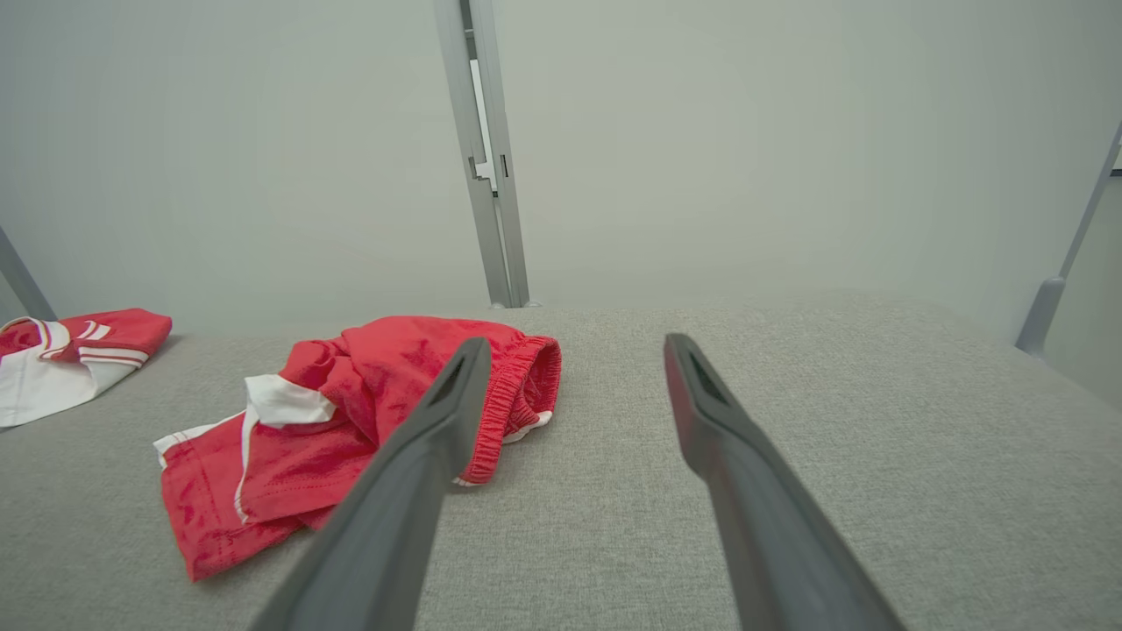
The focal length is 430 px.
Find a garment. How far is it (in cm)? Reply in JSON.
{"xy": [263, 467], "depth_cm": 23.9}
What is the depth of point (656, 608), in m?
0.196
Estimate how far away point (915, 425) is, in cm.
27.9
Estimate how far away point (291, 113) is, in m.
0.686
